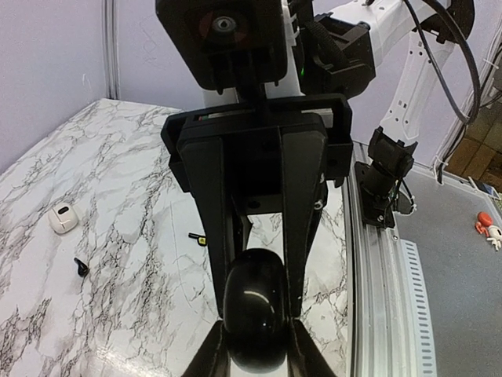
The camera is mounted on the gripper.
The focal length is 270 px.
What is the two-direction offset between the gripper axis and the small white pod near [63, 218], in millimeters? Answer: 291 mm left; 82 mm down.
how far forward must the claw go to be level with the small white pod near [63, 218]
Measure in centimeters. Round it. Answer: Roughly 22 cm.
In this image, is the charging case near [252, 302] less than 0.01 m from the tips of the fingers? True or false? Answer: False.
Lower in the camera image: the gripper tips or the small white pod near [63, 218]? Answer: The gripper tips.
